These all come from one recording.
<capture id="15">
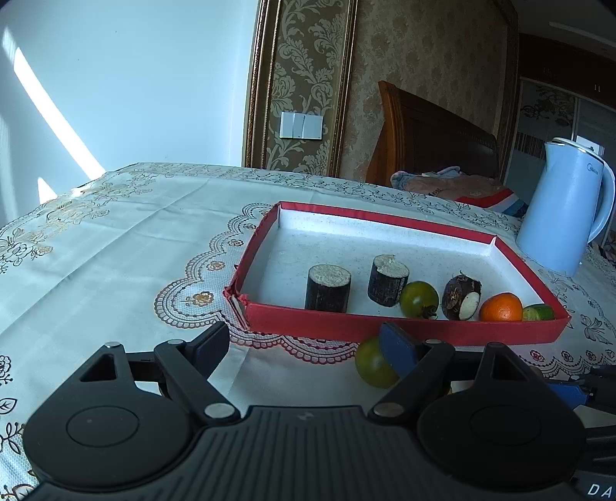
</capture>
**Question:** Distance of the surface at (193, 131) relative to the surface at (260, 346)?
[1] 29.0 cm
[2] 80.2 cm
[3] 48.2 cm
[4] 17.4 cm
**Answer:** [2]

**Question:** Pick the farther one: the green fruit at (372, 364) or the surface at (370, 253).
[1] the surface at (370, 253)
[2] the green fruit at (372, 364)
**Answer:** [1]

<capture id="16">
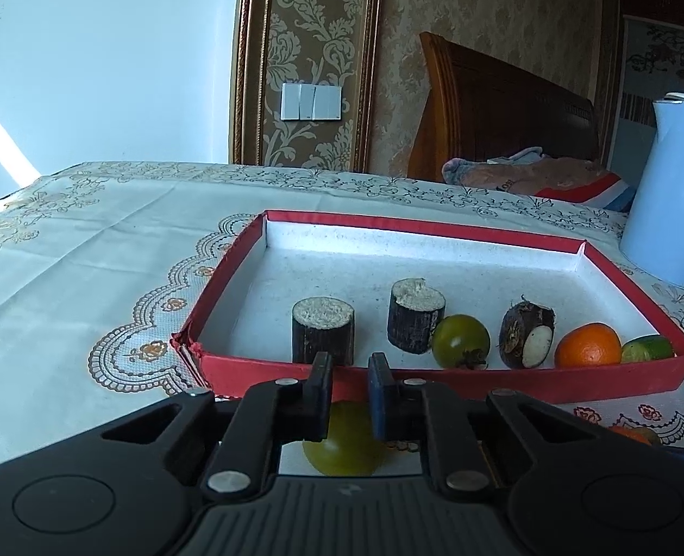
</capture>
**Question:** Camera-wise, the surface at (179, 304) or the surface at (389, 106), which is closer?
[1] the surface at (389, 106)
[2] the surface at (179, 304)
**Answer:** [2]

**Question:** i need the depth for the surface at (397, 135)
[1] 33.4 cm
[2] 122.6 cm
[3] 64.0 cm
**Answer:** [2]

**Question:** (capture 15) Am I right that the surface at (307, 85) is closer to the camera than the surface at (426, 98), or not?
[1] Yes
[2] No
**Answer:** [1]

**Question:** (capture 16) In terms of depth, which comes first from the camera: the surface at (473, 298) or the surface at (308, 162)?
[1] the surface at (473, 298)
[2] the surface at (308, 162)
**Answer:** [1]

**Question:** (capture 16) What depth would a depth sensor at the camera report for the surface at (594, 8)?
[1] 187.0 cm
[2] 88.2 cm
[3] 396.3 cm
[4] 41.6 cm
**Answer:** [1]

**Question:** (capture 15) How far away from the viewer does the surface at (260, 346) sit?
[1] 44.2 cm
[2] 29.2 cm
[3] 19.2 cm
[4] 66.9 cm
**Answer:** [3]

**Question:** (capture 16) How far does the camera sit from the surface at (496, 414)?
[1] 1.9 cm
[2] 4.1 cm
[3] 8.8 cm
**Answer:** [3]

